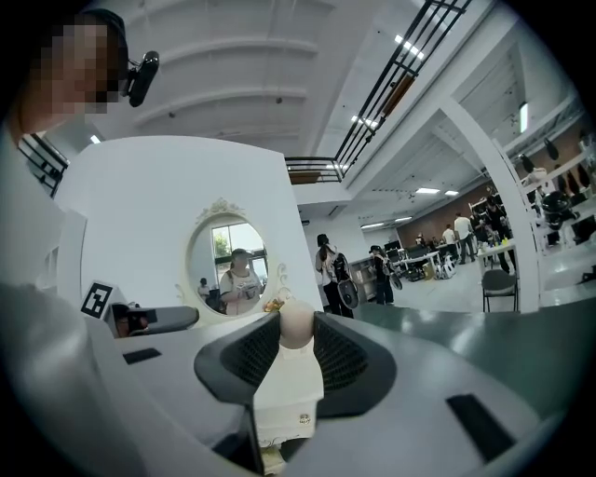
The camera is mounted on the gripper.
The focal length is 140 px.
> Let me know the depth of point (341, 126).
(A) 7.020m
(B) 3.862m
B
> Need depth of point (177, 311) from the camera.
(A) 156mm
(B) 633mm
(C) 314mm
A
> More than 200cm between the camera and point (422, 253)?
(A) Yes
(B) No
A
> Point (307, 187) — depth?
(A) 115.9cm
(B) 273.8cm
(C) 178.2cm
B
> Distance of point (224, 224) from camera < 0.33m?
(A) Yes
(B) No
B
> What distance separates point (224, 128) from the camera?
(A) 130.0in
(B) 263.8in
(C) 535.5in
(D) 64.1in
A
